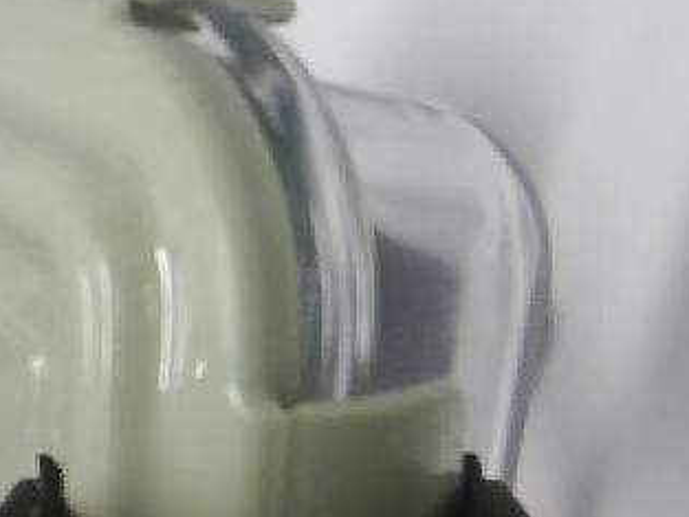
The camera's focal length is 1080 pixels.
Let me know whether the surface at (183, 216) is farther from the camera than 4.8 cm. yes
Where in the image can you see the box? (133, 271)
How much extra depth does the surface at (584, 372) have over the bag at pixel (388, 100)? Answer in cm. not in view
